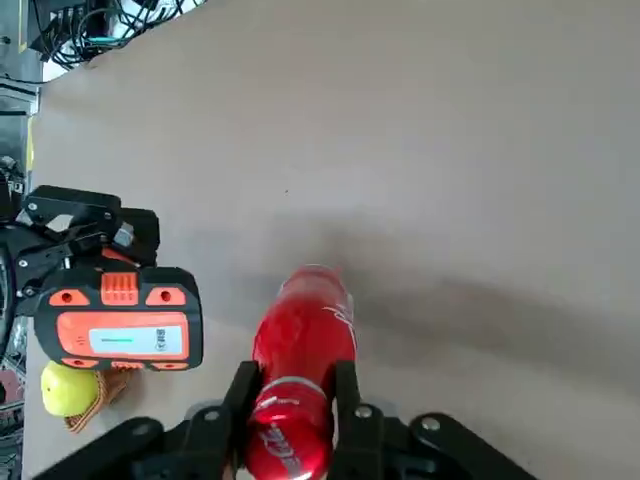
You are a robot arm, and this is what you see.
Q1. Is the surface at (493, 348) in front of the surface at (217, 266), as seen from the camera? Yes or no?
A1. yes

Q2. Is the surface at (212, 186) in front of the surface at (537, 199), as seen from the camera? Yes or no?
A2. no

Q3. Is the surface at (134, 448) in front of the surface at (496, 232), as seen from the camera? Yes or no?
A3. yes

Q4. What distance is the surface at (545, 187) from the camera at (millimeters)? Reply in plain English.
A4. The camera is separated from the surface at (545, 187) by 316 millimetres.

